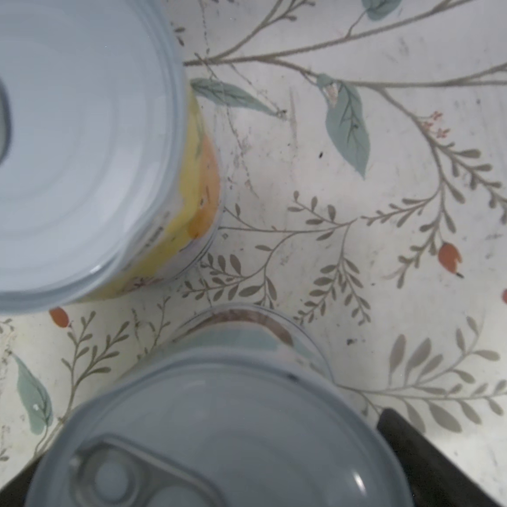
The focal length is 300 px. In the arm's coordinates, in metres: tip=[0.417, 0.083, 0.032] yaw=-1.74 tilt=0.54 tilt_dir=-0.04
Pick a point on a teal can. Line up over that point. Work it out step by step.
Teal can: pixel (216, 447)
Spot straight below the gripper: (240, 425)
Error right in the image: about -0.001 m
Error up in the image: about 0.014 m (as if seen from straight overhead; perspective puts the point's pixel below the landing spot)
Image right, in the arm's axes = (cos(yaw), sin(yaw)) = (cos(-1.74), sin(-1.74)) = (-0.168, -0.986)
Image up, in the arm's axes = (-sin(yaw), cos(yaw)) = (0.986, -0.168)
Move = error right * image right + error up * image up = -0.001 * (-0.168, -0.986) + 0.014 * (0.986, -0.168) = (0.014, -0.001) m
New position = tip + move = (0.417, 0.083) + (0.014, -0.001) = (0.431, 0.082) m
Distance to move = sqrt(0.014^2 + (-0.001)^2) = 0.014 m
Already lined up (within 0.02 m)? 0.014 < 0.02, so yes
